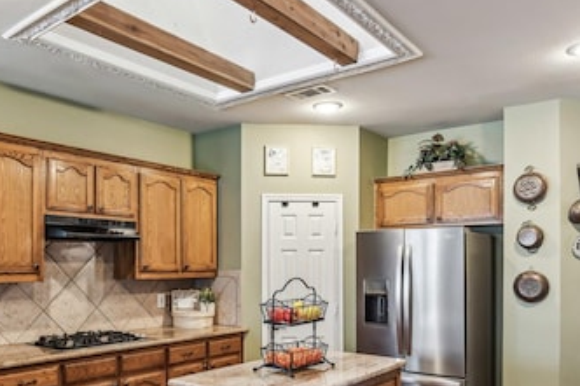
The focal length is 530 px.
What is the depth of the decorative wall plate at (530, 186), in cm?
387.5
